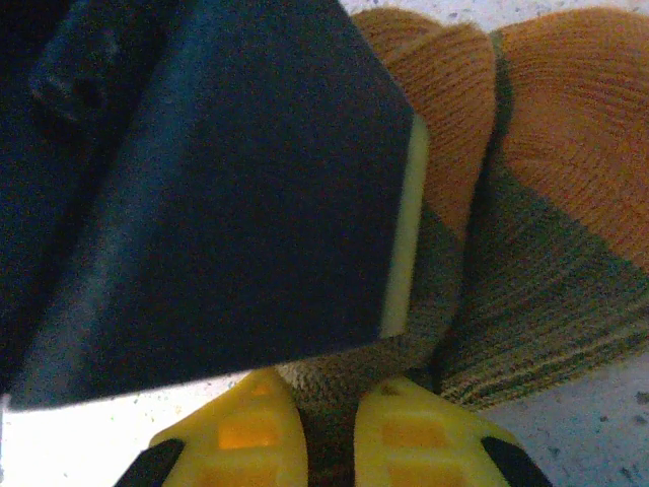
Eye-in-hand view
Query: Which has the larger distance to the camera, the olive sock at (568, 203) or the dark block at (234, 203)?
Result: the olive sock
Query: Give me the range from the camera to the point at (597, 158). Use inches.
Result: 3.3 inches
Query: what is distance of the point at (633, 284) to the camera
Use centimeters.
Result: 8.0 centimeters
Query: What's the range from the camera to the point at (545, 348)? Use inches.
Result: 3.4 inches
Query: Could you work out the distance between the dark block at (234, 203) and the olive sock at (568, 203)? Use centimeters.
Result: 7.6 centimeters
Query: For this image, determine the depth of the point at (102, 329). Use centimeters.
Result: 3.7 centimeters
